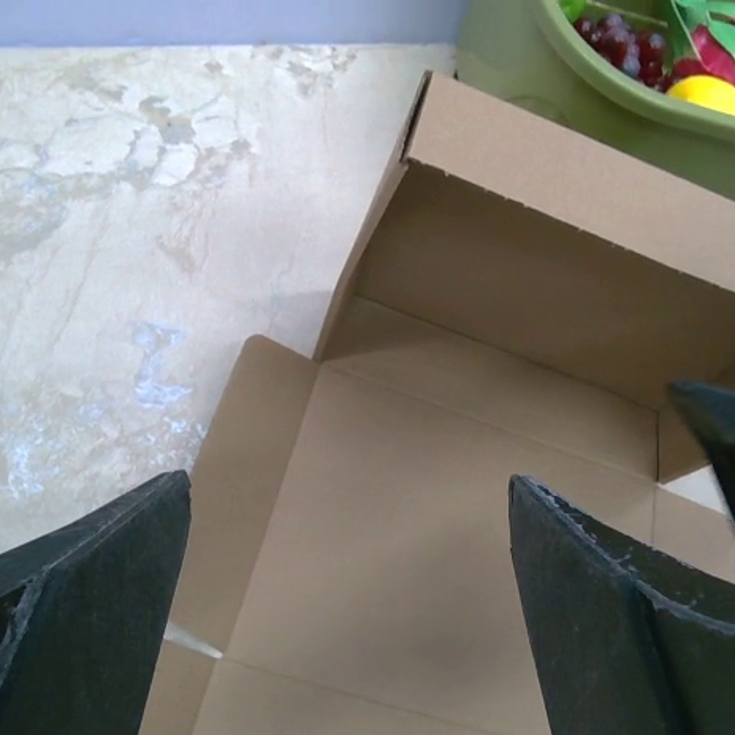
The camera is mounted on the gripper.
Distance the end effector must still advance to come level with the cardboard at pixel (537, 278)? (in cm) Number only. 21.2
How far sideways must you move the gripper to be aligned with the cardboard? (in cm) right by 10.3
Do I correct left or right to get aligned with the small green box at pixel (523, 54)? right
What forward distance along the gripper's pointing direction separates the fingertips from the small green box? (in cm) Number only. 31.8
